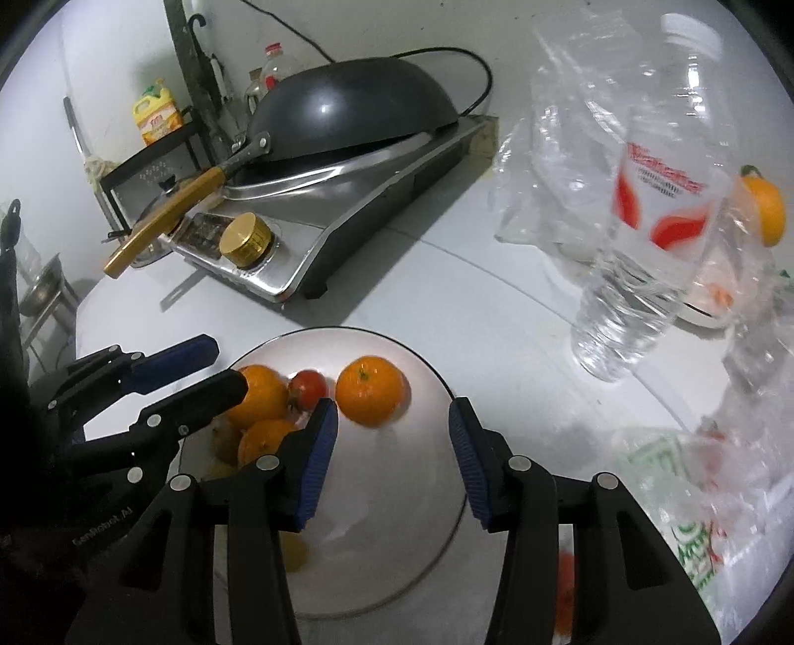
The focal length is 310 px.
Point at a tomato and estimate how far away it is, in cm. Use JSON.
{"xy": [308, 387], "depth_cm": 17.5}
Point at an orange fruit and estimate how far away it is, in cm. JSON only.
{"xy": [369, 392], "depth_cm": 15.8}
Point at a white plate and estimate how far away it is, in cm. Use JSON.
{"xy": [397, 546], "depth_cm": 12.5}
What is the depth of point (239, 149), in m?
0.299
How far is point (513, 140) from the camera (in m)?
0.214
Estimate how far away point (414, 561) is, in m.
0.109
